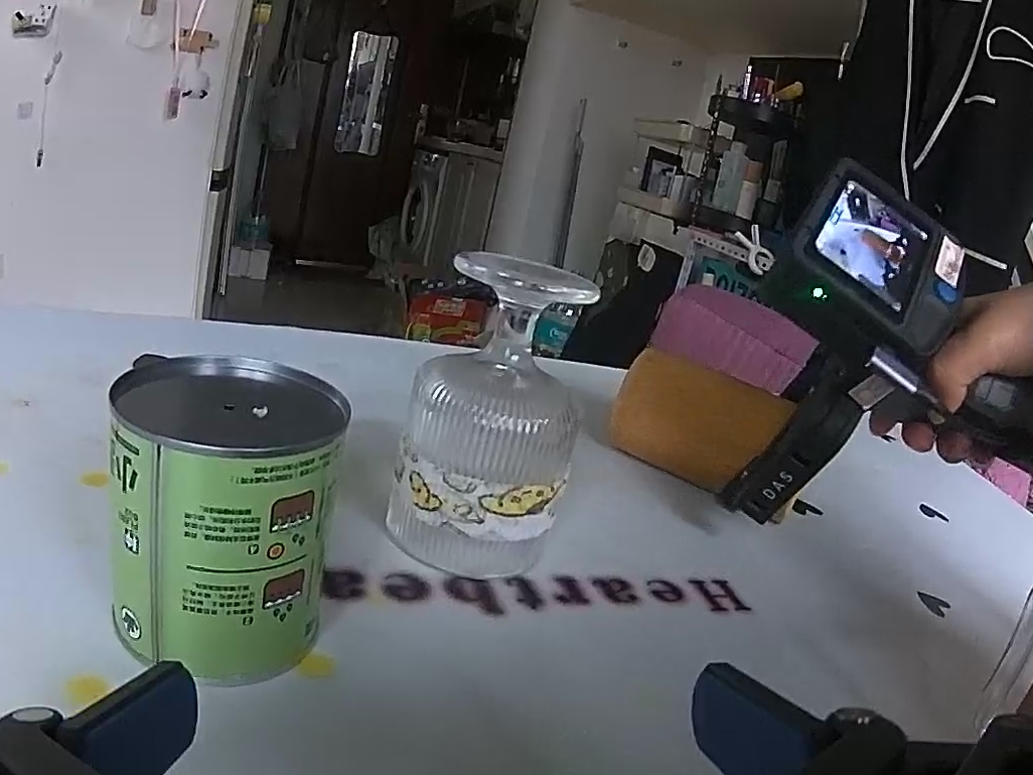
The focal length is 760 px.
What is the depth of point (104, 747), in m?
0.100
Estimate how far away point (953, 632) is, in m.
0.343
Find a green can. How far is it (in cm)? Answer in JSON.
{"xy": [225, 451], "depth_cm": 18.9}
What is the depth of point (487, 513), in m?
0.294
